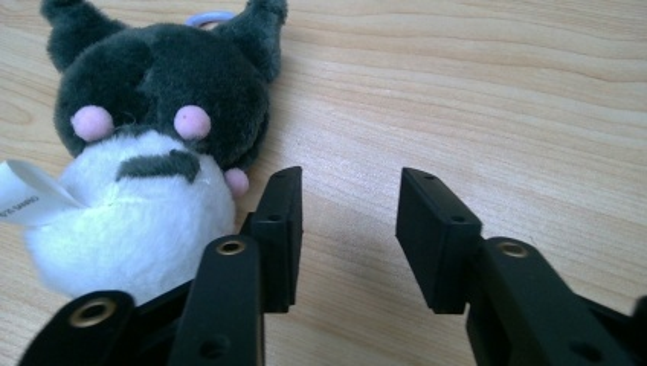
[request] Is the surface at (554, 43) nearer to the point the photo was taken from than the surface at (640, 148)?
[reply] no
